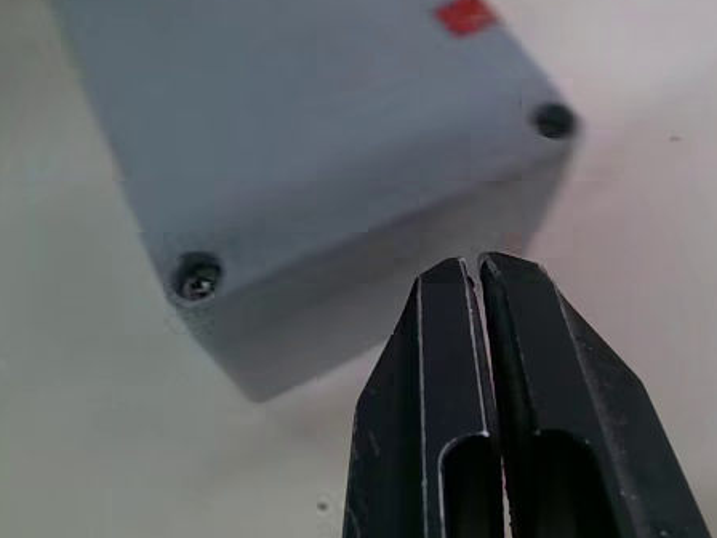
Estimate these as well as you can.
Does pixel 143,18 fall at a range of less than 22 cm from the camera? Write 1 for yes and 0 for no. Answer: 1
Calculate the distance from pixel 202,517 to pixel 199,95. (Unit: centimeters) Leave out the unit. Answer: 7.8
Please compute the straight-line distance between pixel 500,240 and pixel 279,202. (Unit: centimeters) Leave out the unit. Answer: 4.1
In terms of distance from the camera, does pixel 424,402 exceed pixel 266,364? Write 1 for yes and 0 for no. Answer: 0
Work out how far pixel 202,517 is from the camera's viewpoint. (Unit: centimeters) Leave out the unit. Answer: 12.2
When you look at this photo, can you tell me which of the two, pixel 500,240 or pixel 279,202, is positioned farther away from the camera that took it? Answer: pixel 500,240
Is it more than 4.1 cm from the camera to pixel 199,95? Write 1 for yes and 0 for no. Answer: 1
